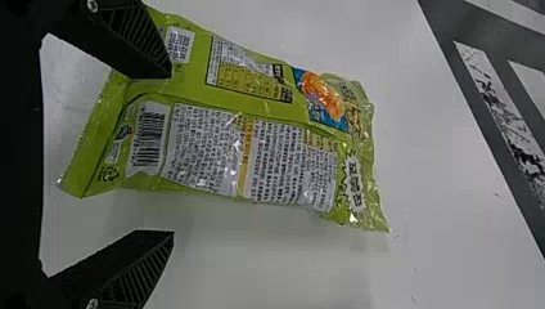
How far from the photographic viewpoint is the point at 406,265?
25.3 cm

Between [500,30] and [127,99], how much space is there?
395.5cm

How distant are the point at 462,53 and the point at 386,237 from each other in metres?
2.71

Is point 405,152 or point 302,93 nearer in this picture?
point 302,93

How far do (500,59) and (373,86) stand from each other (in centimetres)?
307.3

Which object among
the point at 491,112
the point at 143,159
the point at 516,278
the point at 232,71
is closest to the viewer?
the point at 143,159

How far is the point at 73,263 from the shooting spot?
168 mm

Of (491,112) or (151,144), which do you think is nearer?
(151,144)

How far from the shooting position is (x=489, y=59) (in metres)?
2.50

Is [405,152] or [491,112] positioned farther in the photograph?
[491,112]

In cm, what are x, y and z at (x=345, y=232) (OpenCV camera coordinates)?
(6.0, 7.0, 24.6)

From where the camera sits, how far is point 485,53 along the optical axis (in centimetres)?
252.5

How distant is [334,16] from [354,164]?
271mm

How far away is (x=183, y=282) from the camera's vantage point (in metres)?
0.18

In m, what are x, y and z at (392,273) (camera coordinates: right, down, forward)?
(0.102, 0.106, 0.244)

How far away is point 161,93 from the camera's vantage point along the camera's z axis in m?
0.18

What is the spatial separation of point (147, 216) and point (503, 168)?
2210 millimetres

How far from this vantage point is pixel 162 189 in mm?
189

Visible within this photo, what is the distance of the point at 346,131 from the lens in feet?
0.79

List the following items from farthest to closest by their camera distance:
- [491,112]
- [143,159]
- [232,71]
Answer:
[491,112]
[232,71]
[143,159]

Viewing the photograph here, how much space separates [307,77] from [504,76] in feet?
9.90

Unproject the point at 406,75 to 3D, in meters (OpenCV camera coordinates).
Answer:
(0.188, -0.113, 0.403)

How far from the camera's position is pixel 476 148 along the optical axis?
382mm
